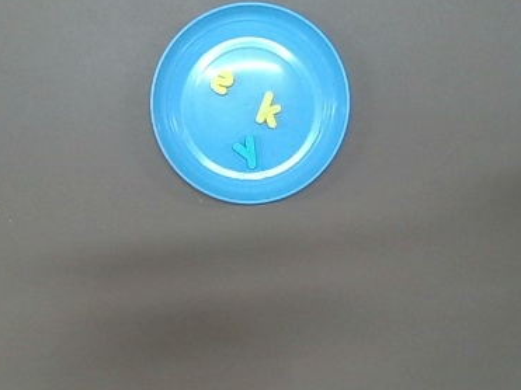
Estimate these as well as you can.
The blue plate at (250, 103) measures 20 cm across.
